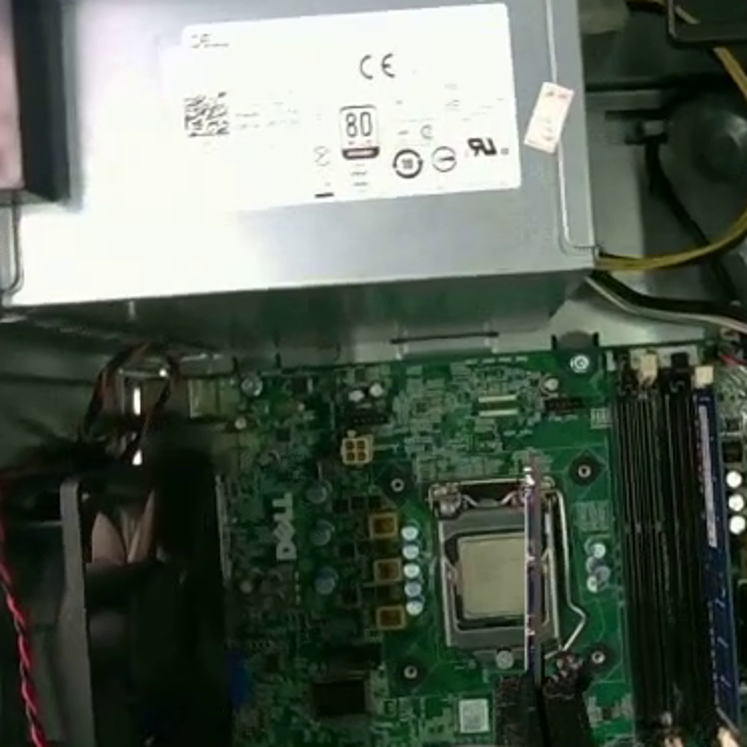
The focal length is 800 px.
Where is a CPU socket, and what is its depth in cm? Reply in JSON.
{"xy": [497, 579], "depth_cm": 31.2}
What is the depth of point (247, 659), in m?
0.315
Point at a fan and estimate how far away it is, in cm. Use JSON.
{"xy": [113, 609], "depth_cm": 20.2}
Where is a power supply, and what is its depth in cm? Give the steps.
Location: (293, 129)
Edge pixels: (71, 151), (583, 124)
Apparent size = √((583 − 71)² + (151 − 124)²) = 513 px
Actual size ≈ 11.5 cm
Distance = focal length × actual size / apparent size = 800 × 11.5 / 513 = 17.9 cm
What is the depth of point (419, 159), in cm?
17.8
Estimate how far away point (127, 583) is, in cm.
20.9
